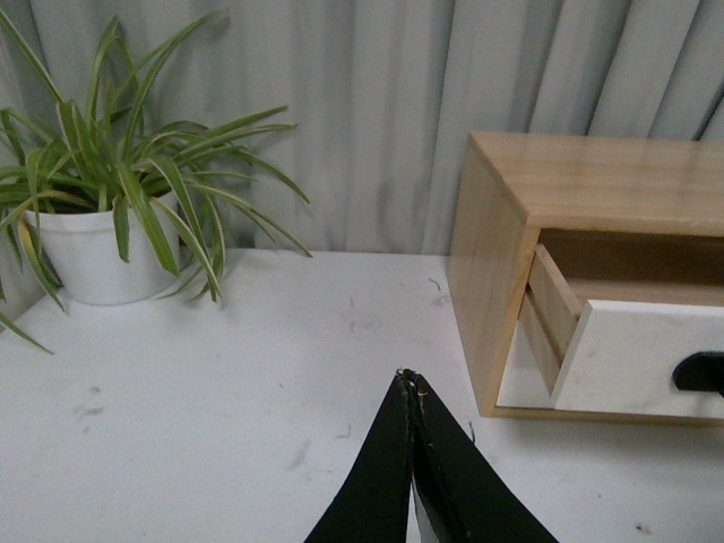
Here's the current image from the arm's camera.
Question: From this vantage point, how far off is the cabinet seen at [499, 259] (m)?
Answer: 0.390

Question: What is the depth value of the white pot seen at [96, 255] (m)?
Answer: 0.514

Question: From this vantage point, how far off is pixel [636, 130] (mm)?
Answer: 574

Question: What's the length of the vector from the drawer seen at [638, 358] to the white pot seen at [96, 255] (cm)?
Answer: 53.4

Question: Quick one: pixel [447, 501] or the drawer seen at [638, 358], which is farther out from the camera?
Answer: drawer seen at [638, 358]

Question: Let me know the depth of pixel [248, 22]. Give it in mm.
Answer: 543

